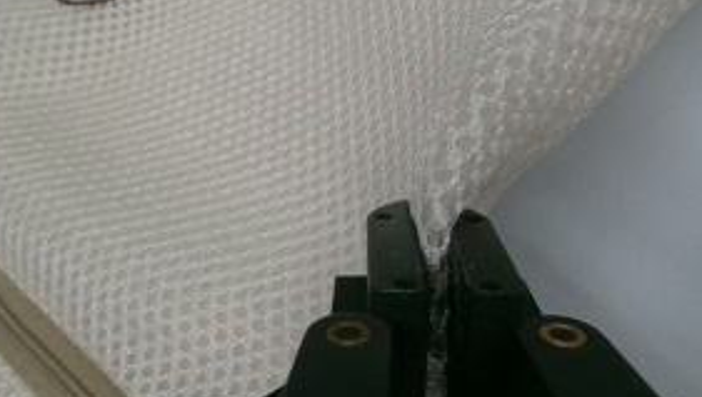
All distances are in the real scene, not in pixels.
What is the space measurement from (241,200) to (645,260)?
0.104m

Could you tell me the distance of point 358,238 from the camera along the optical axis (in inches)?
5.14

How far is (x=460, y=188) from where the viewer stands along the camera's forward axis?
10.2 centimetres

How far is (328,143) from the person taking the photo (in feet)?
0.512

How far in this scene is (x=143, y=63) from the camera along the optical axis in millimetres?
183

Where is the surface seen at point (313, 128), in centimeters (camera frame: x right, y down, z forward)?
(-1.1, -2.0, 15.9)

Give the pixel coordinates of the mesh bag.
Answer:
(226,168)

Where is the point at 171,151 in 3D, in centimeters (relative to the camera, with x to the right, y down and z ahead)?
(-5.4, -1.4, 16.7)

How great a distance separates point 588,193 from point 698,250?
1.02 inches

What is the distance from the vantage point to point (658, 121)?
128 mm

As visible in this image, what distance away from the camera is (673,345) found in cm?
10.6

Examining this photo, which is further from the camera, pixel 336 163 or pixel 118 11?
pixel 118 11

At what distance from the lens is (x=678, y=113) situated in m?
0.128

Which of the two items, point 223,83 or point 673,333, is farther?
point 223,83

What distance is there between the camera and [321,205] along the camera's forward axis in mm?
142

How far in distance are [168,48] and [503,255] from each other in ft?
0.462

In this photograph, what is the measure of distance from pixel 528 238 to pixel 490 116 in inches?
1.28

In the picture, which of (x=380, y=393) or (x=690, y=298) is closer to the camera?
(x=380, y=393)
